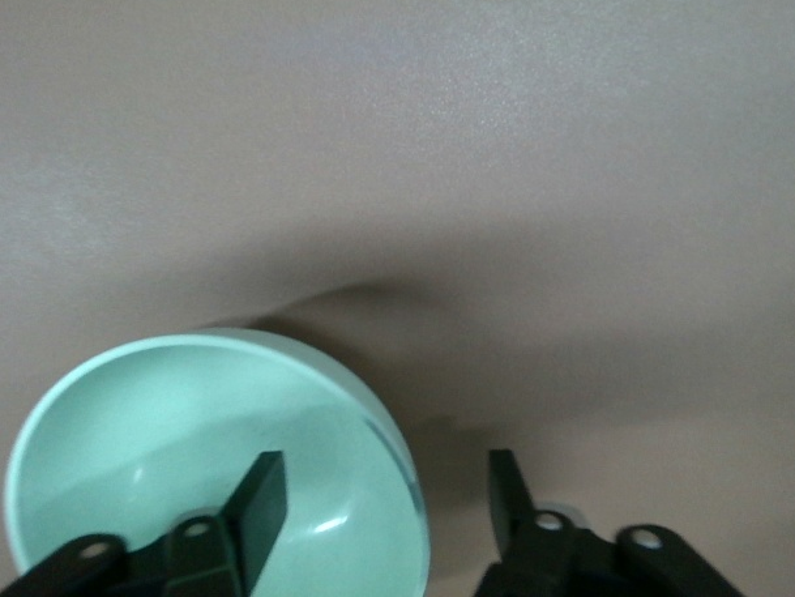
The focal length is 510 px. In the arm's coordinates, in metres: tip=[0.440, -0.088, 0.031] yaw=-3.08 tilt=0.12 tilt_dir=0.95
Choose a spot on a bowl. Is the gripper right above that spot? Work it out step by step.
Bowl: pixel (170, 467)
Spot straight below the gripper: (400, 414)
Error right in the picture ≈ -0.093 m
Error up in the picture ≈ -0.021 m
Picture right, in the arm's axes = (cos(yaw), sin(yaw)) = (cos(-3.08), sin(-3.08)) = (-0.998, -0.062)
Picture up, in the arm's axes = (-sin(yaw), cos(yaw)) = (0.062, -0.998)
Move = error right × picture right + error up × picture up = -0.093 × (-0.998, -0.062) + (-0.021) × (0.062, -0.998) = (0.092, 0.027) m
Target = tip + move = (0.440, -0.088) + (0.092, 0.027) = (0.532, -0.061) m
Length of the move = √(0.092² + 0.027²) = 0.096 m
Lined up (within 0.02 m)? 0.096 ≥ 0.02, so no
